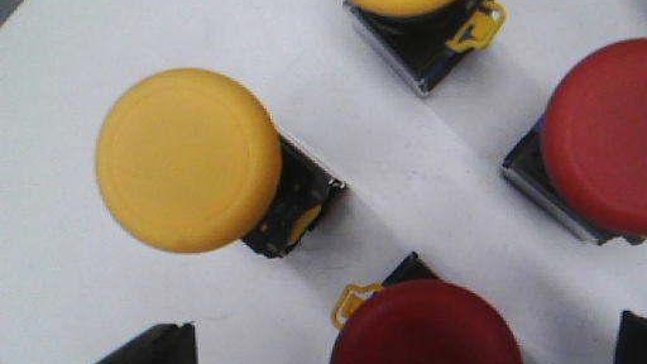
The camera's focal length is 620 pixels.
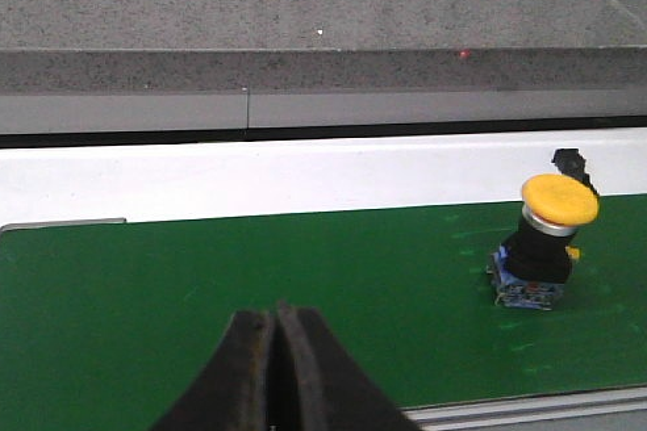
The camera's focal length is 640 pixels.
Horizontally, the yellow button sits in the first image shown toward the left.
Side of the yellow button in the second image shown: right.
